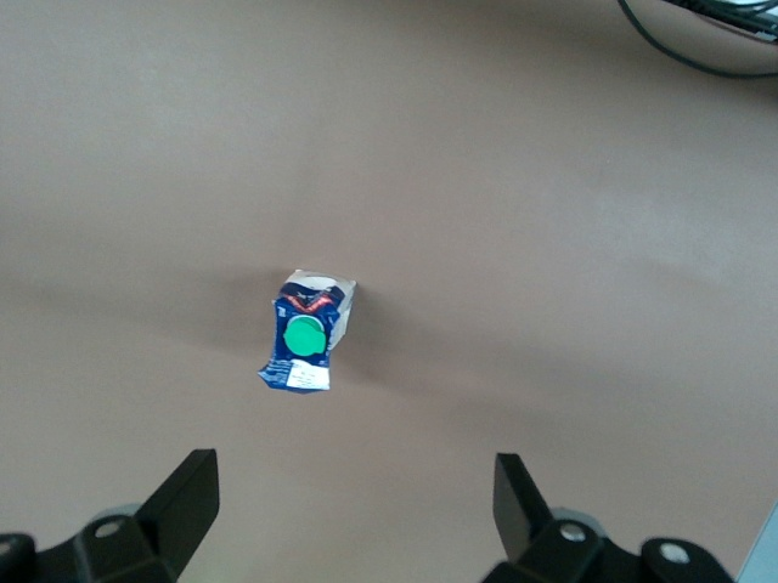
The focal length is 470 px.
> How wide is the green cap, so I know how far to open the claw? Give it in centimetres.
3.6
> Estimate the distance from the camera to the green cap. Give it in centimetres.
40.1
